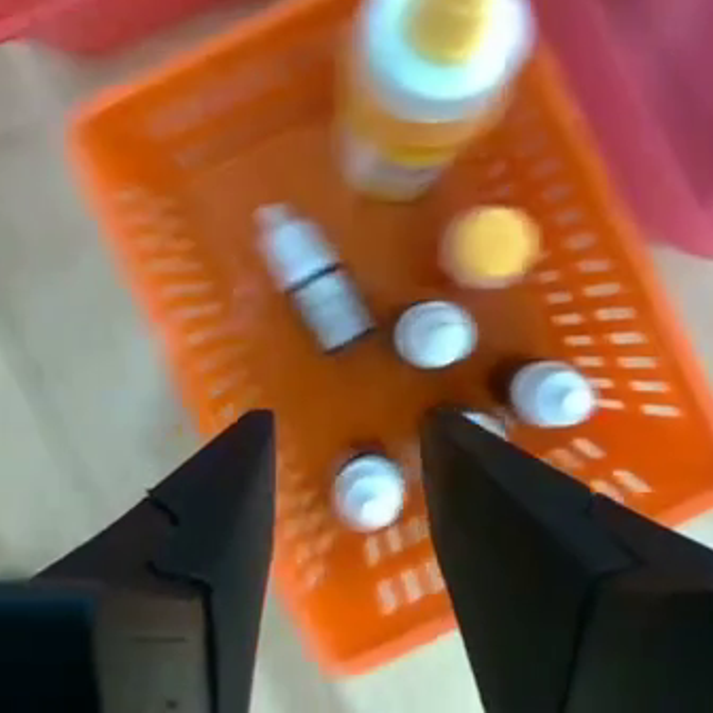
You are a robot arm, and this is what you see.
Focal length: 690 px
In this image, the yellow squeeze bottle @ x=427, y=56 sits on the gripper's right.
The gripper-frame move from the fingertips to the orange basket @ x=599, y=266 is 67 millimeters right, 9 millimeters up and 74 millimeters forward.
Seen from the wrist camera, the yellow squeeze bottle @ x=427, y=56 sits off the gripper axis vertically, at 58 millimeters up.
